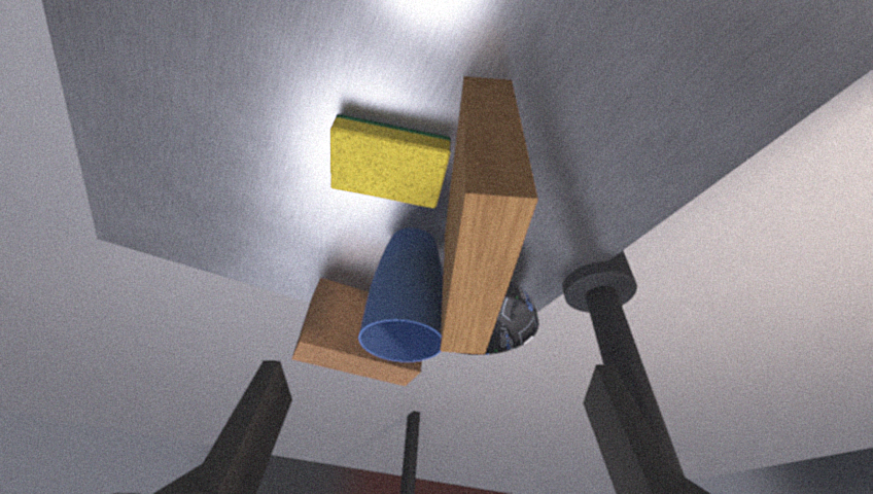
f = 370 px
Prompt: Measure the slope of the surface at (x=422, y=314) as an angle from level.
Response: 90 degrees

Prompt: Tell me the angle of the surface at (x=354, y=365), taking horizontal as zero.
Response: 0 degrees

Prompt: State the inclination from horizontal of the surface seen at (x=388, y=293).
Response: 89 degrees

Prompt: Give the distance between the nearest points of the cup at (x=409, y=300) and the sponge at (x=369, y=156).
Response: 2.0 inches

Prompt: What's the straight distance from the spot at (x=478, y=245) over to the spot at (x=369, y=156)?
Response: 6.2 inches

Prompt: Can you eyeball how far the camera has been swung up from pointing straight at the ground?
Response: 47 degrees

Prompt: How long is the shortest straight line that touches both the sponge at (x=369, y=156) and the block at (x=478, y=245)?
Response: 0.2 inches

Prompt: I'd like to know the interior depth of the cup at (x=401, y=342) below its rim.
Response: 5.1 inches

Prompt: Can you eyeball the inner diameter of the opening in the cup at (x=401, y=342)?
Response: 3.2 inches

